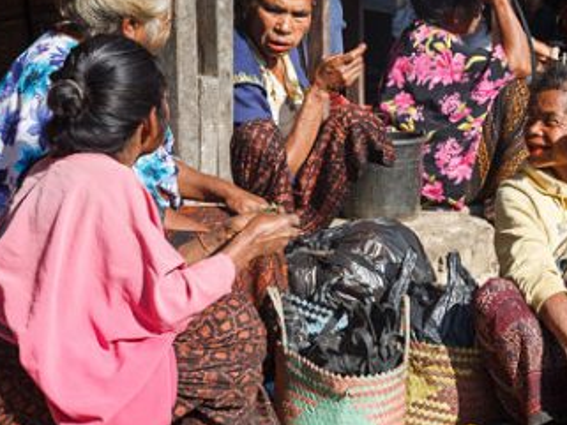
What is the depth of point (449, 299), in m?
4.352
